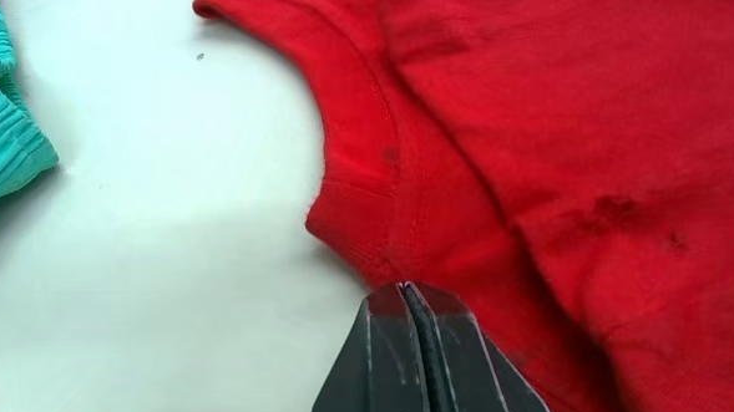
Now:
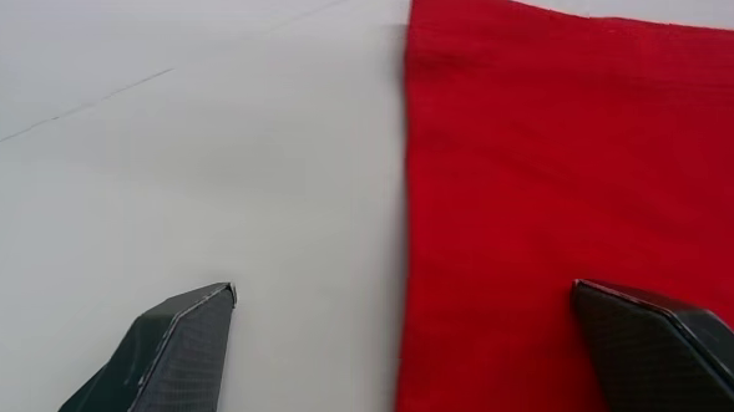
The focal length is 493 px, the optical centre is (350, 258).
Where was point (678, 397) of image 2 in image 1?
on the gripper
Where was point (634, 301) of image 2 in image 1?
on the gripper
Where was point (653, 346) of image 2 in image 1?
on the gripper
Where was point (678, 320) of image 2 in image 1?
on the gripper
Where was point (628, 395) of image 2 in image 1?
on the gripper
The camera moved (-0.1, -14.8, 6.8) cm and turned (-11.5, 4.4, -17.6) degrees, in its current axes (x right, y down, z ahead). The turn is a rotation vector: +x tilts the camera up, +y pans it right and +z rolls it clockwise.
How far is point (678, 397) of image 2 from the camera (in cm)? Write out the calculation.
Match in image 1: it moves with the camera, so can't triangulate
Estimated depth ≈ 6.6 cm
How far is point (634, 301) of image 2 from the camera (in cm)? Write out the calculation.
Match in image 1: it moves with the camera, so can't triangulate
Estimated depth ≈ 7.6 cm
